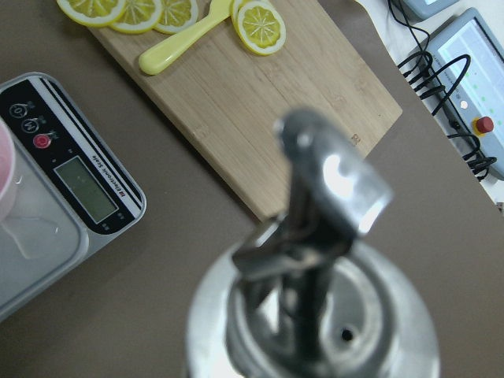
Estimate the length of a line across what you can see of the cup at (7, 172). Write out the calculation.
Physical size ~ 6.0 cm
Edges: (7, 128), (7, 214)
Size in pixels = 214 - 128 = 86 px
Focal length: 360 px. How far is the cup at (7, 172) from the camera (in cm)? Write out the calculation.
Depth = focal length * physical size / size in pixels = 360 * 6.0 / 86 = 25.1 cm
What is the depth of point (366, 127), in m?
0.429
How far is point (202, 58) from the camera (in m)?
0.359
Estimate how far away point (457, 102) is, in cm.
64.1
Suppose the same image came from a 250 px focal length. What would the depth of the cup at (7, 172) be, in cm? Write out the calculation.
Depth = focal length * physical size / size in pixels = 250 * 6.0 / 86 = 17.4 cm
